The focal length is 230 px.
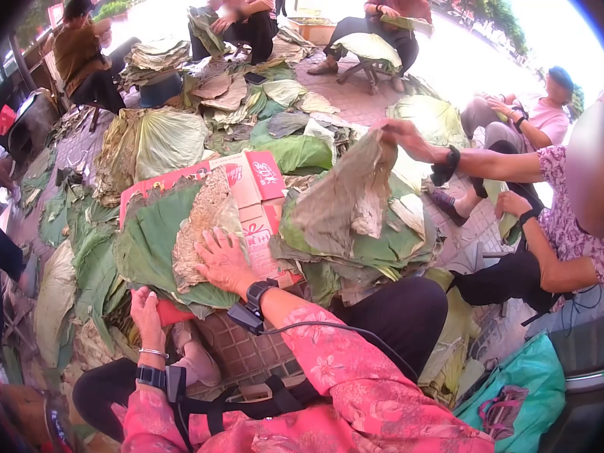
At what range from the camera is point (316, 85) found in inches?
48.69

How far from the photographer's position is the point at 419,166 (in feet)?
3.057

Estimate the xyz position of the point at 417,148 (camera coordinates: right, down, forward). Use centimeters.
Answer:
(22.7, -15.5, 40.0)

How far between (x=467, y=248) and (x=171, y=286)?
1111 millimetres

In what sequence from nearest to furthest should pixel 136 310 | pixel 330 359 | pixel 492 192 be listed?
pixel 330 359
pixel 136 310
pixel 492 192

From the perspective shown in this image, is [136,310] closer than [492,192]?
Yes

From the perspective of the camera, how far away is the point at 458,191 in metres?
0.968

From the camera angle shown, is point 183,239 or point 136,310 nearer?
point 136,310

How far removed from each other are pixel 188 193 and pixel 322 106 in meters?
0.841

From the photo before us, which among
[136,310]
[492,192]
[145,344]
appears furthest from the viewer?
[492,192]

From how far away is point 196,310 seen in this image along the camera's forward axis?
1.328ft

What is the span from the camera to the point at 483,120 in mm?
889

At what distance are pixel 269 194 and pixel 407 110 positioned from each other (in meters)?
0.969

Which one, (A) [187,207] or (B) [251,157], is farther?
(B) [251,157]

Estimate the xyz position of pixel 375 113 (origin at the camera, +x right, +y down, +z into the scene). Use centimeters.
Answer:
(41.3, -63.6, 114.6)

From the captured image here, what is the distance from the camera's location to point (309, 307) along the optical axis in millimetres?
346

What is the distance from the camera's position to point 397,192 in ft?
2.048

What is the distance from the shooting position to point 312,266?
20.05 inches

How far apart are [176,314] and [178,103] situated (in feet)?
3.840

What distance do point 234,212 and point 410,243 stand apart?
416 millimetres

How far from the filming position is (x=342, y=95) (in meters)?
1.204

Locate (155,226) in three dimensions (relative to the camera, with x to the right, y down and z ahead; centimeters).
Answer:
(-34.3, -0.2, 46.3)

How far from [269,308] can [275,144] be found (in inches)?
22.86
